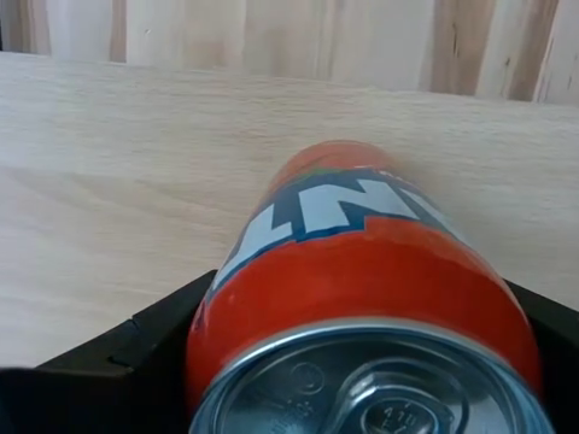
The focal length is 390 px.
As for the surface at x=376, y=40 and the surface at x=465, y=192, the farther away is the surface at x=376, y=40.
Seen from the camera, the surface at x=249, y=136 lies at a depth of 0.166 meters.
The image puts the surface at x=501, y=136 at a depth of 0.158 meters.
The estimated depth of the surface at x=467, y=124 from the camera is 0.158 meters.
From the lens, the surface at x=490, y=103 is about 0.155 meters away.
As the crow flies, the surface at x=376, y=40 to the surface at x=249, y=136 is 0.174 meters.
The image puts the surface at x=386, y=139 at a depth of 0.162 meters.
